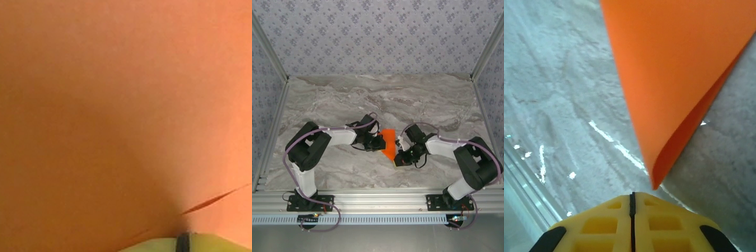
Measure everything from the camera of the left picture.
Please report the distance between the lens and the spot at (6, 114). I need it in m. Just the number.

0.067

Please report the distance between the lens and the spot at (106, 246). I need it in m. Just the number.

0.085

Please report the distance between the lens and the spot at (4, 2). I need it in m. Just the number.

0.061

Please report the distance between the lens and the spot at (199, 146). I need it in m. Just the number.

0.089

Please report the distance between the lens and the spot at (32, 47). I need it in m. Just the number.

0.065

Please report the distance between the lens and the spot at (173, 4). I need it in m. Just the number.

0.075

